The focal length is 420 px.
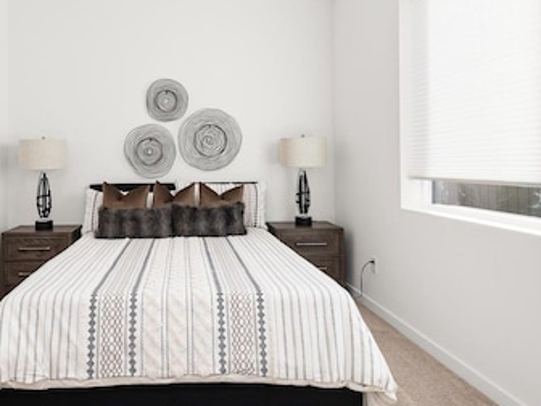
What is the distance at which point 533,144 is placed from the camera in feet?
6.83

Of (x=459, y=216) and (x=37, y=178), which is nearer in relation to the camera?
(x=459, y=216)

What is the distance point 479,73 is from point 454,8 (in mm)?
437

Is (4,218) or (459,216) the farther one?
(4,218)

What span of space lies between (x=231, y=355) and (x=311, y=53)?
3.05 meters

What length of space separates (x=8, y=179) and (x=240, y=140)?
7.00 ft

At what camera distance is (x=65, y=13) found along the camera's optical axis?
3.35 m

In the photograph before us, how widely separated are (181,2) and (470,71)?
8.13 ft

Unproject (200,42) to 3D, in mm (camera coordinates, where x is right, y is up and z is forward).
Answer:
(-657, 1489, 3700)

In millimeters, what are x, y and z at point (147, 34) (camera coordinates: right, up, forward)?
(-1131, 1547, 3564)

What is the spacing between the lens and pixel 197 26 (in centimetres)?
368

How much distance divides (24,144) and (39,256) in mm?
908

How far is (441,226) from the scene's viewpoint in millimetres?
2654

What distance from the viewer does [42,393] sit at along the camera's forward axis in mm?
1604

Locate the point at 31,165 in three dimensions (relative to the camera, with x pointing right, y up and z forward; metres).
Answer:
(-1.91, 0.29, 3.02)

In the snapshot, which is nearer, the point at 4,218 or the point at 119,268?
the point at 119,268

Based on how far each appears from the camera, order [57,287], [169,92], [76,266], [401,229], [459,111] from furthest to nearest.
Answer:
[169,92] → [401,229] → [459,111] → [76,266] → [57,287]

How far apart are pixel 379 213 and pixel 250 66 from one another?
1707mm

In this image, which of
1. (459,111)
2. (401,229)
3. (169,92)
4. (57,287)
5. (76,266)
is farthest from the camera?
(169,92)

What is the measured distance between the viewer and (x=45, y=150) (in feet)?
9.98

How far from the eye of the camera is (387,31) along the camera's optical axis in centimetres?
309

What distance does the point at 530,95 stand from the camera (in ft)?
6.81

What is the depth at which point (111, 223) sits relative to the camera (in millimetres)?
2986
